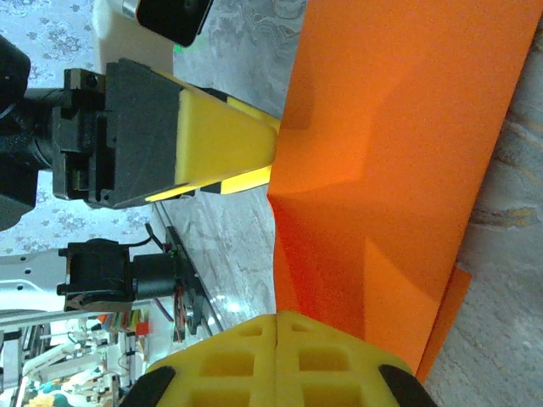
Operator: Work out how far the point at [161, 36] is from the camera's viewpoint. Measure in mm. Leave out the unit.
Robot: 173
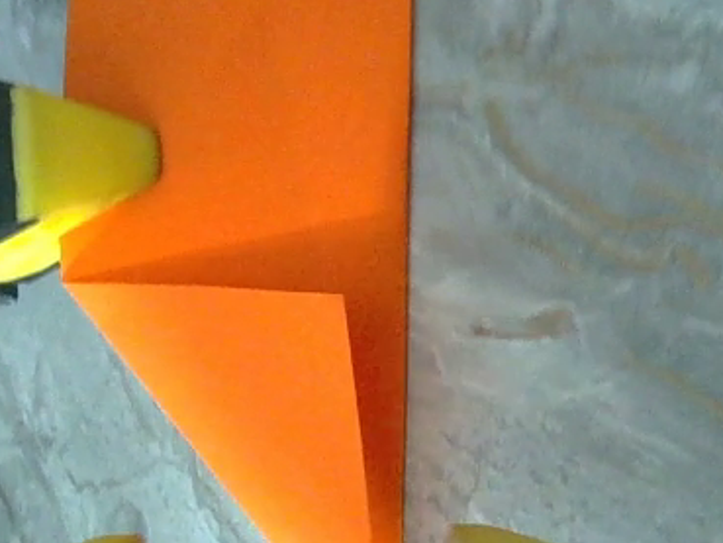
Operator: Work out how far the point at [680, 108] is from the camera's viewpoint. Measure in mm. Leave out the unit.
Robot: 143
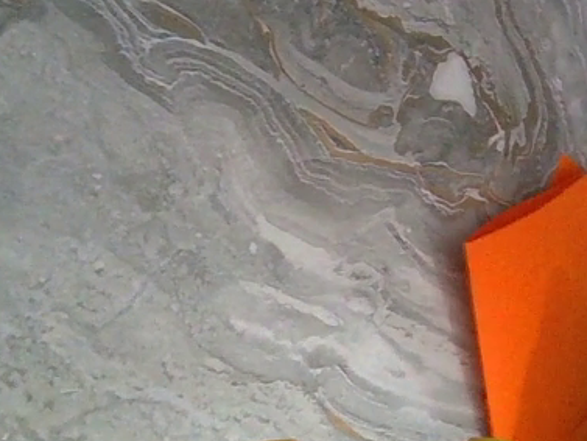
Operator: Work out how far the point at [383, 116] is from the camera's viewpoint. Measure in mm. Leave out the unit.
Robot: 182
